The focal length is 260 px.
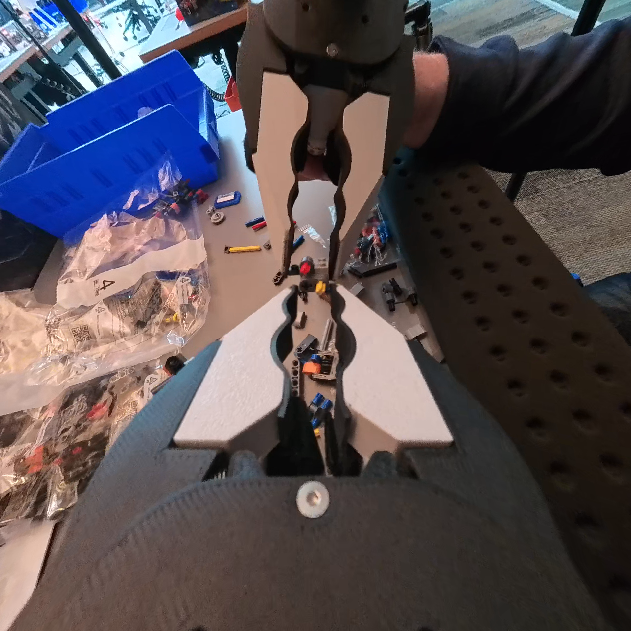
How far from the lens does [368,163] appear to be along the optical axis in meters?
0.146

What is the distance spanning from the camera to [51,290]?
0.374m

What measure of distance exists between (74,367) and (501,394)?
0.368 meters

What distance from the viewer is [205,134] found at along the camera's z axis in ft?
1.175

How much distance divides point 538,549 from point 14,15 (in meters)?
3.418

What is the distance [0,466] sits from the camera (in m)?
0.230

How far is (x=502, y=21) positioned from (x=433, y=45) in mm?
2590

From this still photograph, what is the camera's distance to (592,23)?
39.5cm

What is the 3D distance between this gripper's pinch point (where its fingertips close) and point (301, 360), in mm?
87

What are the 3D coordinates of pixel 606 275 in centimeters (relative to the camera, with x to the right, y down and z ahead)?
(95.3, -13.2, 86.7)

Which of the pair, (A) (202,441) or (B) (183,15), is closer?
(A) (202,441)

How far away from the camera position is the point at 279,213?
0.142 m

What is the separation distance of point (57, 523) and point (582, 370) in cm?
38.9

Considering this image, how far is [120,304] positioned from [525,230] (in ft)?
1.280

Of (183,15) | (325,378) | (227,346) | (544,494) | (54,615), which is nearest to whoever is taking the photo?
(54,615)

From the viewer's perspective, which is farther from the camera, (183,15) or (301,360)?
(183,15)

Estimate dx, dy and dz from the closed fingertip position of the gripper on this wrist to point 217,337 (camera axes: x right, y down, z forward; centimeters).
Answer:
(-9.6, 3.7, 10.7)

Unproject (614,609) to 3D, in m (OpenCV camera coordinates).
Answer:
(0.125, 0.123, 0.111)

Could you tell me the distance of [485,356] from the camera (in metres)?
0.169

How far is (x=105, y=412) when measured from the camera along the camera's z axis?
239mm

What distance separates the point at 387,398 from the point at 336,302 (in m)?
0.057

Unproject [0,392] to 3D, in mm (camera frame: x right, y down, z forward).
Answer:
(-303, 74, 255)

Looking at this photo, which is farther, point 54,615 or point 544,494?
point 544,494

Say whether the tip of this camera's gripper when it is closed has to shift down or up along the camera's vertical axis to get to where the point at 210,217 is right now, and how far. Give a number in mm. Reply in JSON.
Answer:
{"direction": "up", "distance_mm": 117}

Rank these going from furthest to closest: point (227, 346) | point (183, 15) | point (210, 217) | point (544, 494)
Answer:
point (183, 15)
point (210, 217)
point (544, 494)
point (227, 346)

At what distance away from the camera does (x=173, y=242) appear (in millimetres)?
331

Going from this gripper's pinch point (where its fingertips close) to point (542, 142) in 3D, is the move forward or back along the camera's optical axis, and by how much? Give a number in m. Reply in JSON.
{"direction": "forward", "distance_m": 0.094}
